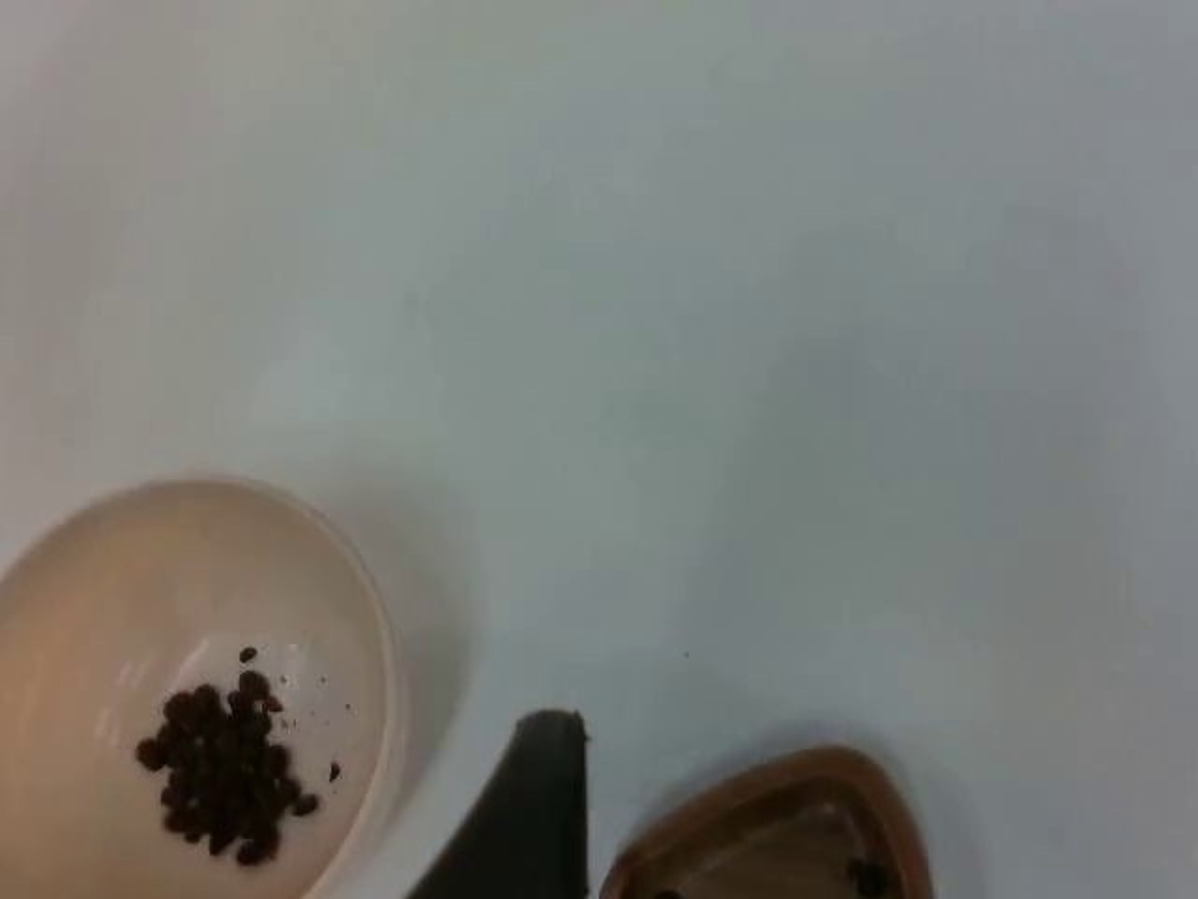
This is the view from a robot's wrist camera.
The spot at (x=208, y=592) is 2 centimeters above the tabletop.
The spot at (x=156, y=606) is 3 centimeters above the tabletop.
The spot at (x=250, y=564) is 3 centimeters above the tabletop.
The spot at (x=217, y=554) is 4 centimeters above the tabletop.
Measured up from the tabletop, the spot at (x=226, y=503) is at 6 centimeters.
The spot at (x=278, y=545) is 4 centimeters above the tabletop.
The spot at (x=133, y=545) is 5 centimeters above the tabletop.
